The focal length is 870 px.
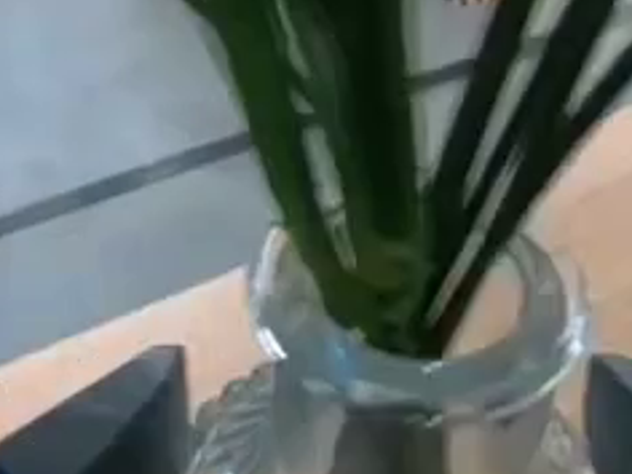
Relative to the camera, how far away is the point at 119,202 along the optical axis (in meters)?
1.85

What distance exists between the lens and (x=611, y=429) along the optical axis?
0.323ft

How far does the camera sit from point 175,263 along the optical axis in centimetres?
170.2

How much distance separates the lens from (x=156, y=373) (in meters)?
0.10

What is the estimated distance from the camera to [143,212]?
1.83 metres

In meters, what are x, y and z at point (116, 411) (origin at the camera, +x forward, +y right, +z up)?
(0.085, -0.020, -0.017)

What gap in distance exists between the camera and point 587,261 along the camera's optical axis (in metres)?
0.27

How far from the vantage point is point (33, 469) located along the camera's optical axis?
0.235ft

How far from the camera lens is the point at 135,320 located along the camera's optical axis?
0.25 m

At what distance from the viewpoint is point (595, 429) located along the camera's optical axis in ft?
0.34
